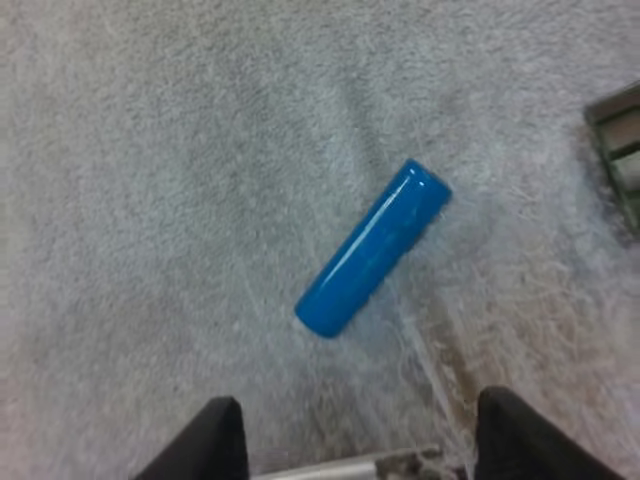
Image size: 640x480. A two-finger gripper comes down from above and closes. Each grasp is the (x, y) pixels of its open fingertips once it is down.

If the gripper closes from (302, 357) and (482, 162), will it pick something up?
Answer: Yes

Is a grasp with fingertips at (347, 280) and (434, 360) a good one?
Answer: No

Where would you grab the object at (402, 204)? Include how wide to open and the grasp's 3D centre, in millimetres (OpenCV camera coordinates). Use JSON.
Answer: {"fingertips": [[337, 217], [419, 293]], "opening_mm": 40, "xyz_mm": [15, 1, 206]}

